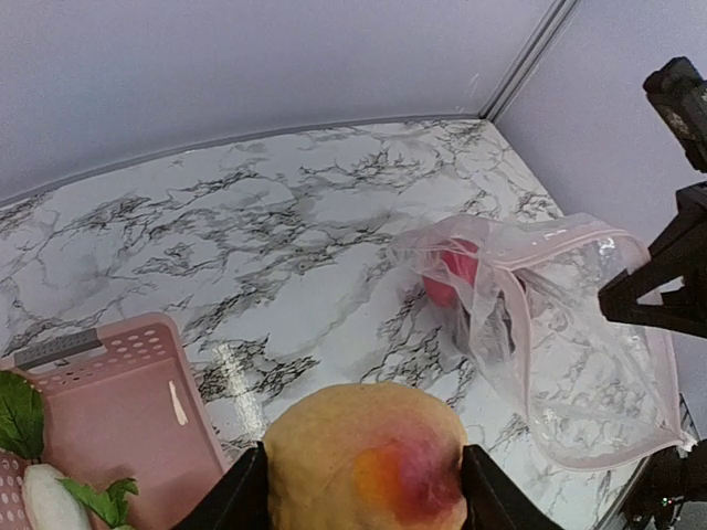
<question>Is the spot at pixel <57, 151> more distant from the camera than 7.4 inches?</question>
<answer>Yes</answer>
<question>Which is closer to the camera if you compare the spot at pixel <119, 455> and the spot at pixel <521, 110>?</question>
<answer>spot at pixel <119, 455></answer>
<question>Could you estimate how far the spot at pixel <544, 77> is from the camera? In inches, please. Number only.</question>
<answer>24.4</answer>
<question>ok so the spot at pixel <103, 31> and the spot at pixel <597, 85>, which one is further away from the camera in this shot</question>
<answer>spot at pixel <597, 85></answer>
<question>Estimate the real-world distance between the spot at pixel <597, 85> and the spot at pixel <544, 77>. In inches, please. Number only.</question>
<answer>4.7</answer>
